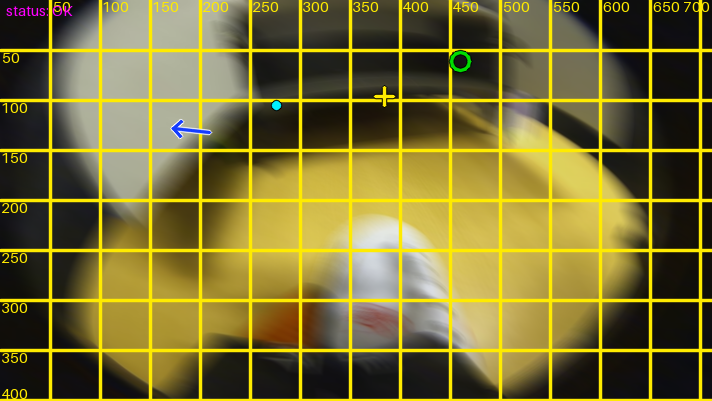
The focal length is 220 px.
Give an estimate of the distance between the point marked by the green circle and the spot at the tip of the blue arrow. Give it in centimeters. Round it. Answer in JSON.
{"value_cm": 57}

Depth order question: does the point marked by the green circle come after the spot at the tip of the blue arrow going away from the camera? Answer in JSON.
{"value": true}

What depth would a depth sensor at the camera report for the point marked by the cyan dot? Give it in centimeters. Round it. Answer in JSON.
{"value_cm": 24}

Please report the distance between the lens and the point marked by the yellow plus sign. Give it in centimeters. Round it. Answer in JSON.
{"value_cm": 54}

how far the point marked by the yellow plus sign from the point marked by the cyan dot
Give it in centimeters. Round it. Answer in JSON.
{"value_cm": 40}

